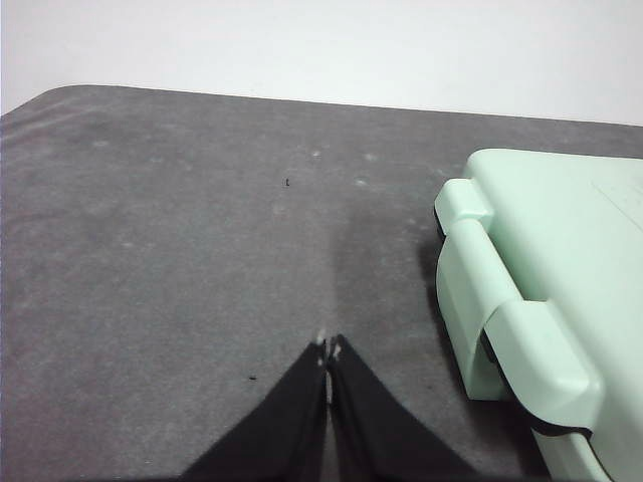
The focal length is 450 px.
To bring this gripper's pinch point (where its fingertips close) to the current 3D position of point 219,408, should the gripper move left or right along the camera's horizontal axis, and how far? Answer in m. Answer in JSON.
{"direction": "left", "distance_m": 0.058}

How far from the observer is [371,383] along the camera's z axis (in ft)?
0.306

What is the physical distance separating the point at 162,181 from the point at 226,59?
0.296 meters

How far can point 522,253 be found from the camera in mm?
234

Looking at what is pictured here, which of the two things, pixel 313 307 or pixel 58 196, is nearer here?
pixel 313 307

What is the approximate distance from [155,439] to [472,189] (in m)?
0.230

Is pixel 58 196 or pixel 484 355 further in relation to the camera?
pixel 58 196

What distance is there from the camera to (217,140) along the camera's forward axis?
53.3 centimetres

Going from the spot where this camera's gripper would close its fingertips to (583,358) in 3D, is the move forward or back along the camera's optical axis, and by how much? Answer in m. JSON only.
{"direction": "forward", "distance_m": 0.051}

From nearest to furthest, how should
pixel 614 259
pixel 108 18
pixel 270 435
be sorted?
pixel 270 435 < pixel 614 259 < pixel 108 18

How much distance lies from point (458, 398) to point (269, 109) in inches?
19.64

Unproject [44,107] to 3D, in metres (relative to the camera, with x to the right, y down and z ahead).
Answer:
(-0.359, -0.169, 0.579)

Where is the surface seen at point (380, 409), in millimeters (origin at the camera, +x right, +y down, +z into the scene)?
(9, 30, 83)

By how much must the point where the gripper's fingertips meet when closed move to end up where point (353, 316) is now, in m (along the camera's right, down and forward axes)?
(0.015, 0.020, 0.179)

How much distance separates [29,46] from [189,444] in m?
0.655

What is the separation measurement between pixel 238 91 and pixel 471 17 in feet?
1.132

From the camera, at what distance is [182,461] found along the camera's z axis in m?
0.213

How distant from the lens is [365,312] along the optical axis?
306mm

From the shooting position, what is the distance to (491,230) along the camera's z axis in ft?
0.883

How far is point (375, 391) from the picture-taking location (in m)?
0.090

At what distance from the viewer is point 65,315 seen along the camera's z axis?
28.3cm

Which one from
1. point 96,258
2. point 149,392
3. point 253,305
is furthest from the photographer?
point 96,258

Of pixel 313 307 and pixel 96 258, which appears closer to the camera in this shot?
pixel 313 307

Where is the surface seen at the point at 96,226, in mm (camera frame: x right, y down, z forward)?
(-185, -12, 365)

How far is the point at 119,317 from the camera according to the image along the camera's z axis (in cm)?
28.5

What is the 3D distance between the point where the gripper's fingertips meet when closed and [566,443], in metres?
0.124

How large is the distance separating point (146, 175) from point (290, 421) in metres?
0.415
